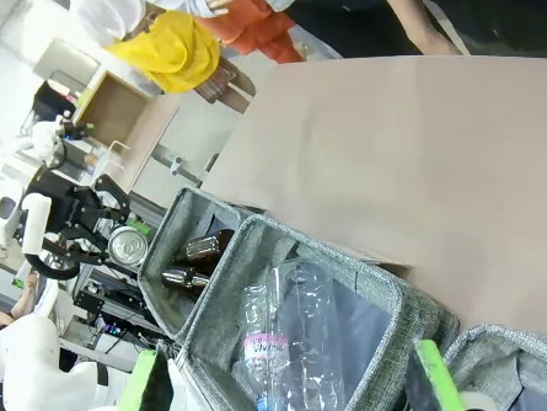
### Who's farther from the camera here, point (389, 38) or point (353, 244)?
point (389, 38)

### Who's farther from the camera here, point (16, 213) or point (1, 46)?
point (1, 46)

### Who's farther from the camera here, point (267, 171) or point (306, 198)?
point (267, 171)

### Give the depth of point (188, 23) relative to the camera.
about 2.183 m

### Can you measure point (306, 198) to point (188, 23)?
about 1.830 m

### Q: distance between point (1, 46) and point (353, 244)?
about 5.035 m

